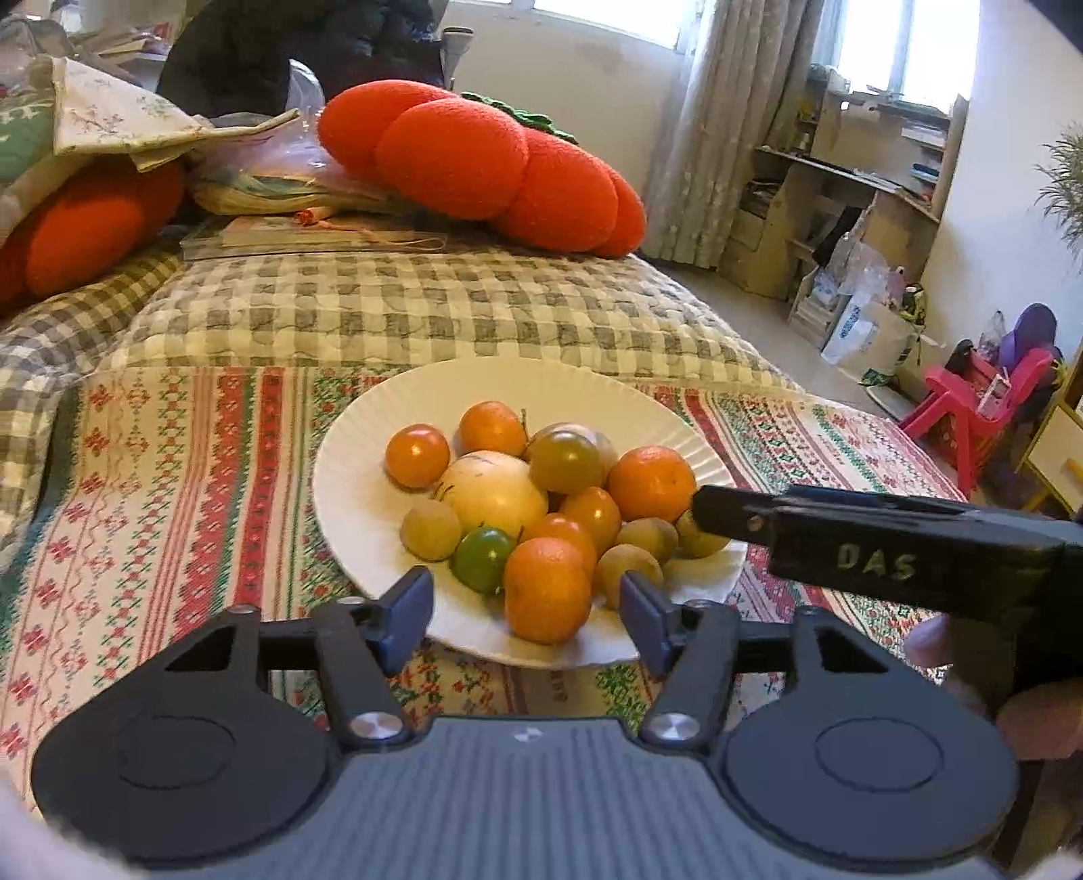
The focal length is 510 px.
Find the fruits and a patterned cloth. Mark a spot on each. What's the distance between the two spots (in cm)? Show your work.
Fruits: at (535, 515), depth ≈ 23.3 cm
Patterned cloth: at (170, 474), depth ≈ 25.2 cm
Offset across the image ≈ 22.2 cm
Depth offset = 25.2 − 23.3 = 1.9 cm
Distance = √(offset across the image² + depth offset²) = √(22.2² + 1.9²) = 22.3 cm
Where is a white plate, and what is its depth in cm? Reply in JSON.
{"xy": [352, 488], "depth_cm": 22.9}
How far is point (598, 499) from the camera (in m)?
0.235
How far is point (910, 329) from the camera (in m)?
1.329
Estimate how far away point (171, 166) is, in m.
0.362
